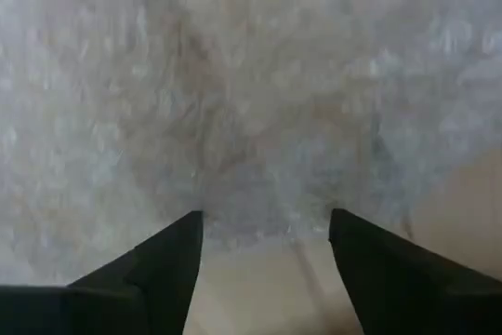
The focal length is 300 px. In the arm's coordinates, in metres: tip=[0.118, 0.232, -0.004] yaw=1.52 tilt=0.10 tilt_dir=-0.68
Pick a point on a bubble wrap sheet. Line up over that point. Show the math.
Bubble wrap sheet: at (259, 112)
Going straight down, the gripper lands at: (265, 214)
Gap right in the picture ≈ -0.003 m
Gap up in the picture ≈ 0.039 m
Picture right, in the arm's axes = (cos(yaw), sin(yaw)) = (cos(1.52), sin(1.52)) = (0.051, 0.999)
Picture up, in the arm's axes = (-sin(yaw), cos(yaw)) = (-0.999, 0.051)
Move = gap right × picture right + gap up × picture up = -0.003 × (0.051, 0.999) + 0.039 × (-0.999, 0.051) = (-0.039, -0.001) m
Target = tip + move = (0.118, 0.232) + (-0.039, -0.001) = (0.079, 0.231) m
Length of the move = √((-0.039)² + (-0.001)²) = 0.039 m
Already lined up (within 0.02 m)? 0.039 ≥ 0.02, so no
